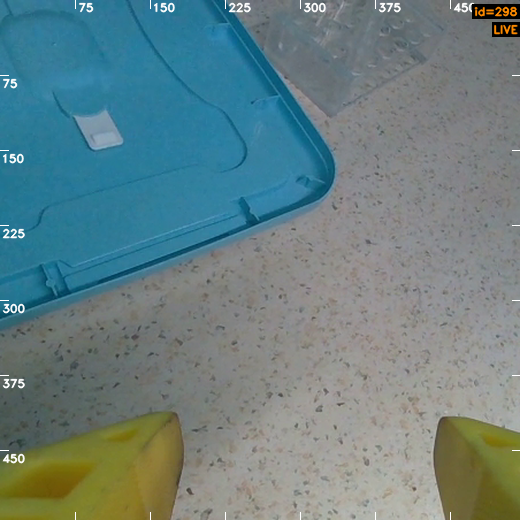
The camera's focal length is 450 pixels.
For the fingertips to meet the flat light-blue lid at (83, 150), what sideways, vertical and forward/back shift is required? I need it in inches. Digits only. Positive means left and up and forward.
5.0, 0.9, 7.3
